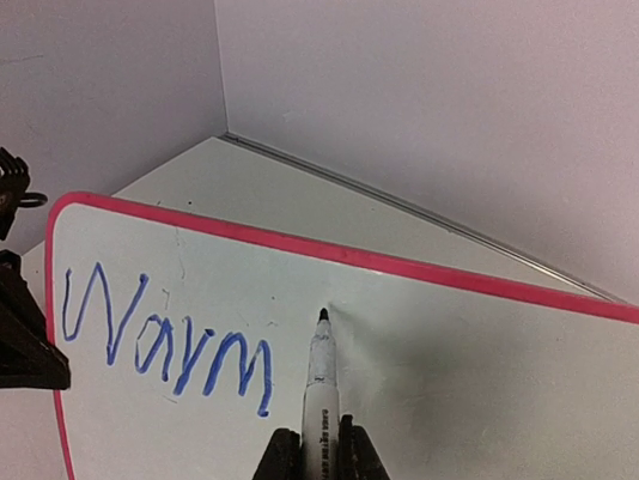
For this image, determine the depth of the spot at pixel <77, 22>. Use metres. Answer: 0.453
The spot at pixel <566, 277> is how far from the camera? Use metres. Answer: 0.482
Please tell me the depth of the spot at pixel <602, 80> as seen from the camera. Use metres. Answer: 0.348
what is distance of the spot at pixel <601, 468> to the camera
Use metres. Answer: 0.127
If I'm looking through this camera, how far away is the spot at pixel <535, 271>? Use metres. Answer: 0.489
